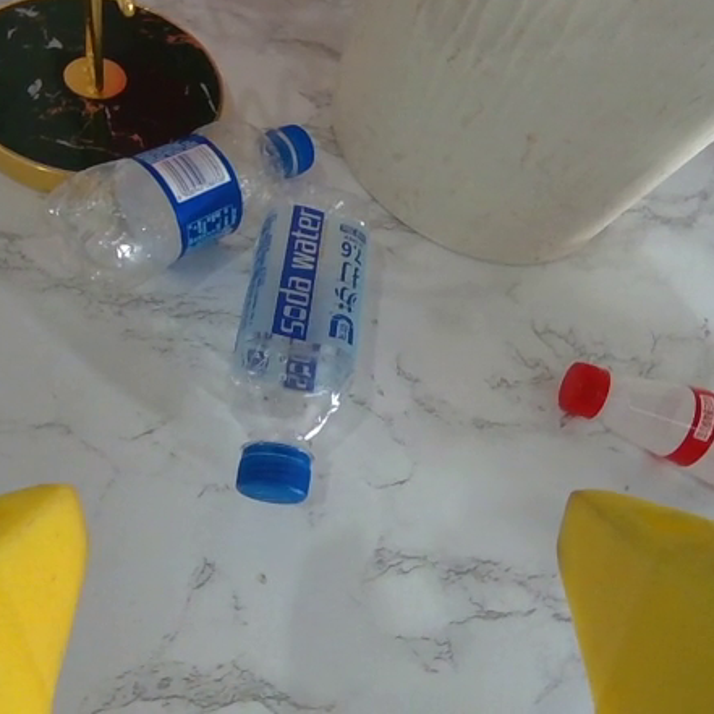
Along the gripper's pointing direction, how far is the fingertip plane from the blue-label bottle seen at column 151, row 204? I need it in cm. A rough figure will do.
22
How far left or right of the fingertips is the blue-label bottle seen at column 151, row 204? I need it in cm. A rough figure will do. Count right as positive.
-8
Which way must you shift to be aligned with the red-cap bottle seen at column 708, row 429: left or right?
right
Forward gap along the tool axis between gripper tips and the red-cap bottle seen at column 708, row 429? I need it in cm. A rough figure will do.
20
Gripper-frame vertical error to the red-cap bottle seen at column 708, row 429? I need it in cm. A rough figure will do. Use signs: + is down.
15
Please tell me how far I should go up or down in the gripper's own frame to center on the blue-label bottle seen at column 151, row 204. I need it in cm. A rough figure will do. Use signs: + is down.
3
